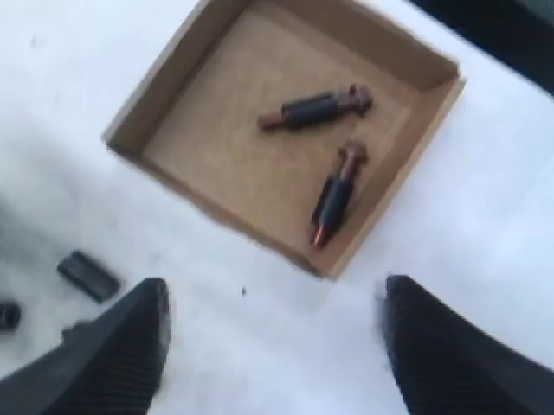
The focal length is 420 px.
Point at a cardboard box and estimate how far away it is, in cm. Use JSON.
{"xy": [243, 56], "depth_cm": 28.9}
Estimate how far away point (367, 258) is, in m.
0.286
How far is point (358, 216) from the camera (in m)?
0.259
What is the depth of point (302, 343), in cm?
27.9
